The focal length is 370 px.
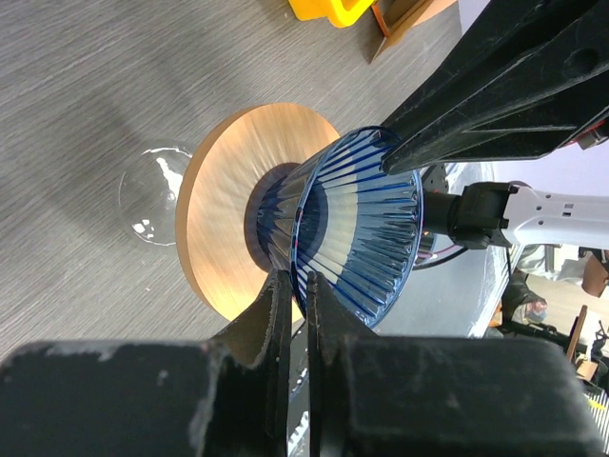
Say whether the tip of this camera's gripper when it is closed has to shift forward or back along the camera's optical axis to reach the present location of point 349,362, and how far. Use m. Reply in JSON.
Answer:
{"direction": "back", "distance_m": 0.113}

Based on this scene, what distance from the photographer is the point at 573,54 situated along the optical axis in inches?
4.66

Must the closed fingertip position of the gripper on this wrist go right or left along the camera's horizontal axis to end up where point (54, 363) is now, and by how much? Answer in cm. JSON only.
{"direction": "left", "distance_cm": 1.9}

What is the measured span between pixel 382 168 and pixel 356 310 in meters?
0.073

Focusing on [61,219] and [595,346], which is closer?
[61,219]

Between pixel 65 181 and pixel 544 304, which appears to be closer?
pixel 65 181

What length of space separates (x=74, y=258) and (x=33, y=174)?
0.061m

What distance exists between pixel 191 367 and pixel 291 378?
0.444 m

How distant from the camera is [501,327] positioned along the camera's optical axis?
320.4 centimetres

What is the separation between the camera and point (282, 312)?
97 mm

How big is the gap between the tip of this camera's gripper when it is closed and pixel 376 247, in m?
0.071

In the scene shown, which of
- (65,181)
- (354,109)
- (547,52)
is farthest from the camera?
(354,109)

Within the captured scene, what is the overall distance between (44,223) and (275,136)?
17.2 centimetres

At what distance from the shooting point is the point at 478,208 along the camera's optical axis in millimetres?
492

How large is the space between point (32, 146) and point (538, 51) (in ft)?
0.888

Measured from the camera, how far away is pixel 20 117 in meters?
0.224

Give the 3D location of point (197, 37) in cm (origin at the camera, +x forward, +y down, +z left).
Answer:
(29.5, -15.3, 8.6)

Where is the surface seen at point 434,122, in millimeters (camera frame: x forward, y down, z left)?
(153, -44, -53)

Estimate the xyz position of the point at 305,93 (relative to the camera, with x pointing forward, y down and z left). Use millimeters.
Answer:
(388, -142, -1)

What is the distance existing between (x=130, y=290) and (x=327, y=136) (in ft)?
0.643

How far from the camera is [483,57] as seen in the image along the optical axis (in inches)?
5.48

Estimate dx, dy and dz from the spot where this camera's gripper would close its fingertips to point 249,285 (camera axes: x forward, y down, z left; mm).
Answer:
(38, 9, 24)

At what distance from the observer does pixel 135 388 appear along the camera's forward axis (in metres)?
0.032

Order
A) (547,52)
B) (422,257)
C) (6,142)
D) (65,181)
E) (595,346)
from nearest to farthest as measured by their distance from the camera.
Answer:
(547,52), (6,142), (65,181), (422,257), (595,346)

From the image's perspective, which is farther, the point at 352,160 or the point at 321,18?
the point at 321,18

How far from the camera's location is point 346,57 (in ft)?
1.391

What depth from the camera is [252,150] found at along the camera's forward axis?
175 millimetres
